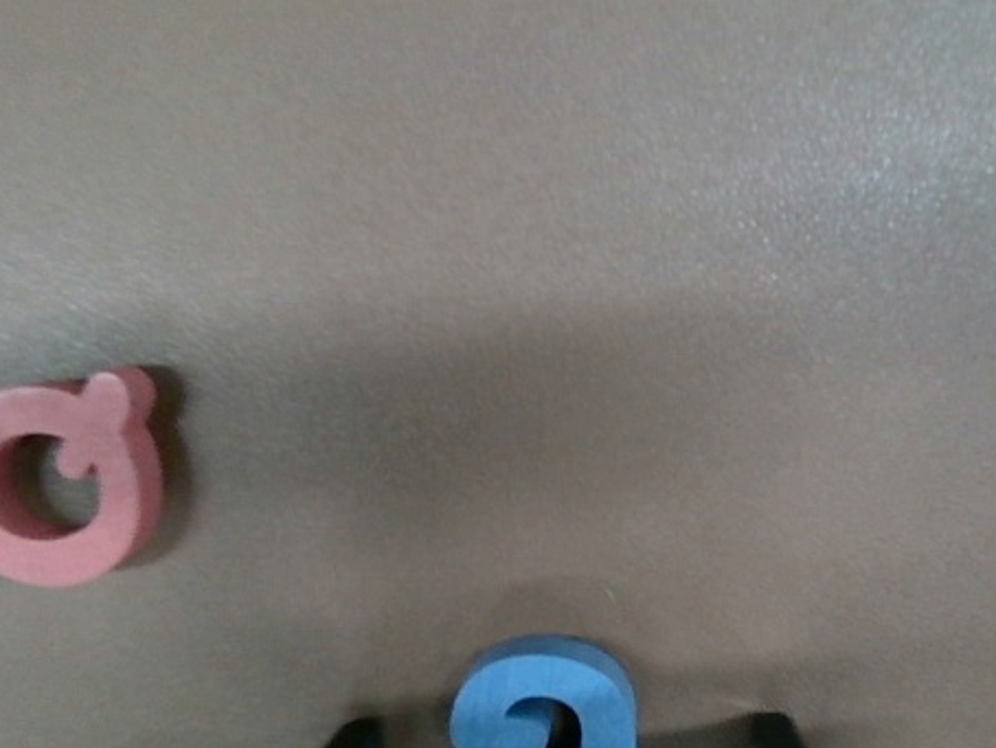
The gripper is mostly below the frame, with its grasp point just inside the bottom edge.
[INFO] closest to fingertips between the blue letter near column 547, row 729 and the red letter near column 51, row 481: The blue letter.
